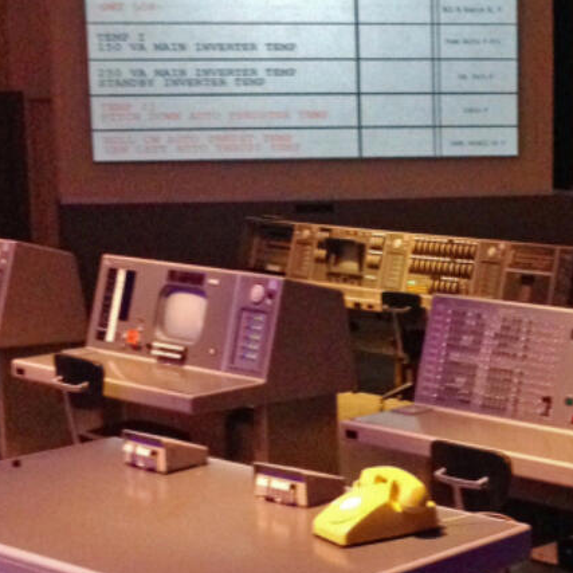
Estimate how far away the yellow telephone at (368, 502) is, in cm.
348.4
